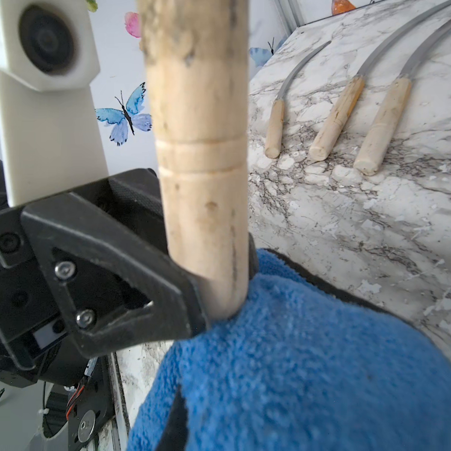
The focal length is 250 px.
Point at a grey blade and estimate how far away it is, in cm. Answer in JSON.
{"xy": [294, 72], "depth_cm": 48.0}
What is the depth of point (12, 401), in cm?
45.8
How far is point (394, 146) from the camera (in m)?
0.272
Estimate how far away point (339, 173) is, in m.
0.298
